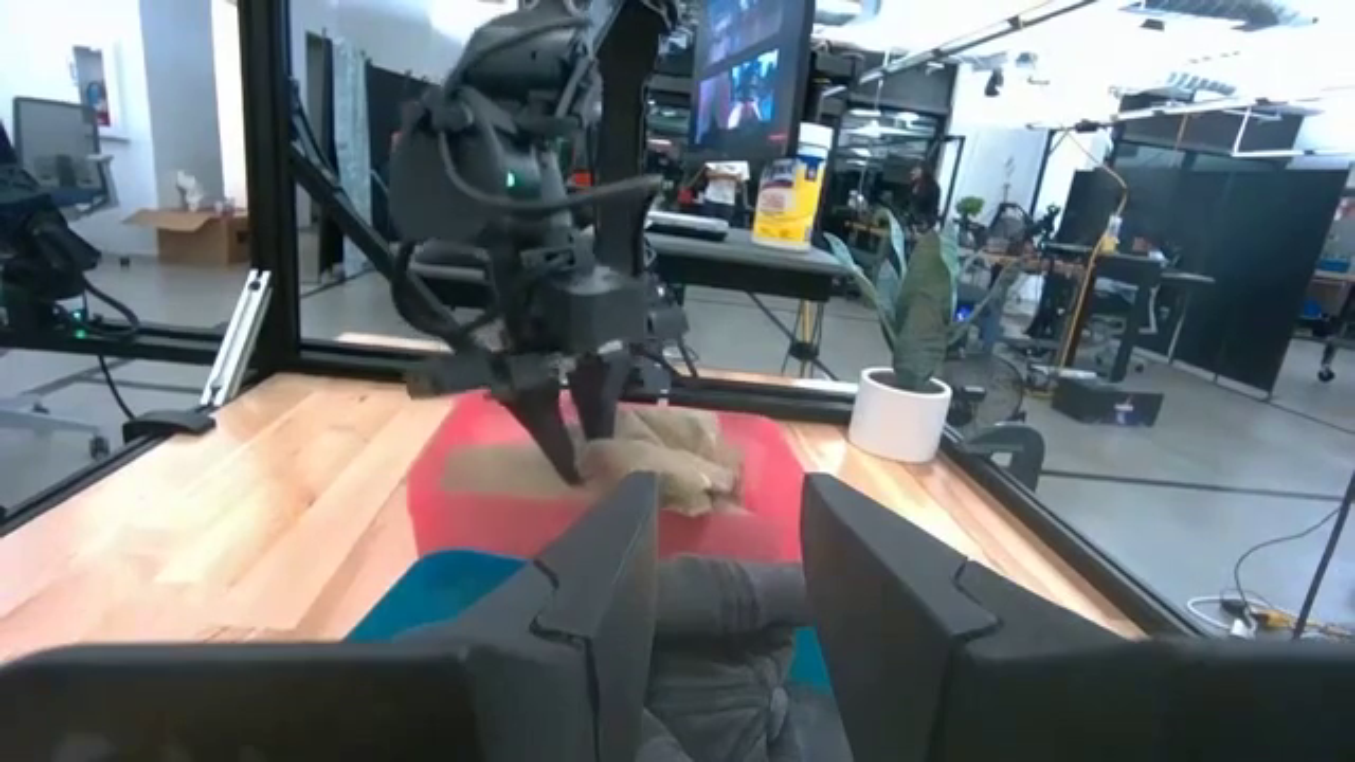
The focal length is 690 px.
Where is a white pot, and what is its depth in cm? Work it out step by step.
Position in the image: (896, 426)
Edge pixels: (853, 405), (942, 426)
Size in pixels = sqrt((942 - 853)**2 + (426 - 405)**2) = 91 px
Actual size ~ 9.1 cm
Distance from the camera = focal length * actual size / size in pixels = 690 * 9.1 / 91 = 69.0 cm
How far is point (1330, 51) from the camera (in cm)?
412.4
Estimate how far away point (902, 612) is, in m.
0.071
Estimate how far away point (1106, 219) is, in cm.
404.7
